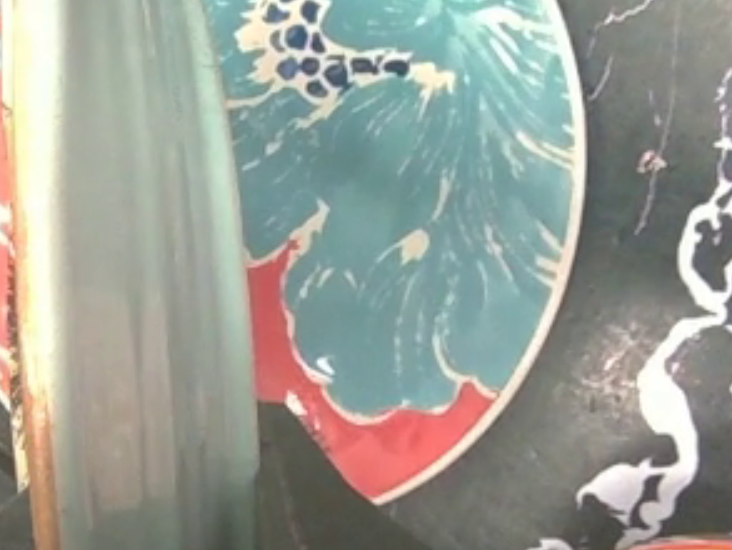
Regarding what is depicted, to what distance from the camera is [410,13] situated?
0.302m

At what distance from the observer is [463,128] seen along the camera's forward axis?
0.988ft

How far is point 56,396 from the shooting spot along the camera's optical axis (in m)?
0.079

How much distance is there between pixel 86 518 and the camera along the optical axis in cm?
8.1

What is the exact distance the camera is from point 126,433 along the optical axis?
3.30 inches

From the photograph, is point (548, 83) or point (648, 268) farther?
point (648, 268)

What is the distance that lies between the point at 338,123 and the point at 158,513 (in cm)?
23.8

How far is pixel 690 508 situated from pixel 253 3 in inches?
7.42

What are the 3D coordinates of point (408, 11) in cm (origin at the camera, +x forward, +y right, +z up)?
(30.2, 1.1, 7.2)

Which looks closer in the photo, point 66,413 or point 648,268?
point 66,413

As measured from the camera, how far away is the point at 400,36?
12.02 inches

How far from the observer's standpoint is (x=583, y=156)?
0.280 m

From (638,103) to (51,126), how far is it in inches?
9.54

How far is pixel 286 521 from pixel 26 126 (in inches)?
1.65

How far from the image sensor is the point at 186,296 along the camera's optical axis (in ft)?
0.313

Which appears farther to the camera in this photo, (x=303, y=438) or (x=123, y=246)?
(x=303, y=438)

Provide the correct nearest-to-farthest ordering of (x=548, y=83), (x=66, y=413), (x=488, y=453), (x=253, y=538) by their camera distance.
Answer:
1. (x=66, y=413)
2. (x=253, y=538)
3. (x=548, y=83)
4. (x=488, y=453)

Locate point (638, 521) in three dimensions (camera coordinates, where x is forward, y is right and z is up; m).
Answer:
(0.317, 0.075, -0.069)

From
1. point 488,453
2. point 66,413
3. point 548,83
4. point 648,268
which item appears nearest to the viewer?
point 66,413

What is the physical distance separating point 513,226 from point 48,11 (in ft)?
0.730

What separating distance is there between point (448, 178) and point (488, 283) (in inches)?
1.23

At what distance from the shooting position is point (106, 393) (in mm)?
82

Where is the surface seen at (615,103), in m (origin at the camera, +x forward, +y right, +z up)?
(0.303, 0.065, 0.046)
